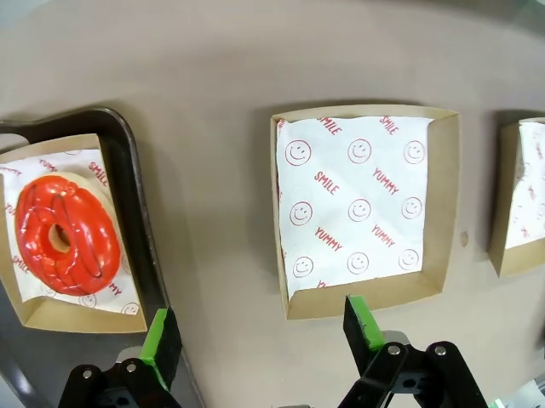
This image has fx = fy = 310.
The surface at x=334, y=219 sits 0.22 metres from the camera.
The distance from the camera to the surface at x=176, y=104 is 0.19 metres.
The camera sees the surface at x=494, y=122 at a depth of 0.21 metres.
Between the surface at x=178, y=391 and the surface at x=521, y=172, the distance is 0.38 metres.
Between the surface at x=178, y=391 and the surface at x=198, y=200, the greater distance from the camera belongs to the surface at x=178, y=391.
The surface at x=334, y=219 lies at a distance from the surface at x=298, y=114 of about 0.09 metres.
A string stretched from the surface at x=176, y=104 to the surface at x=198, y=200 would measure 0.07 metres.
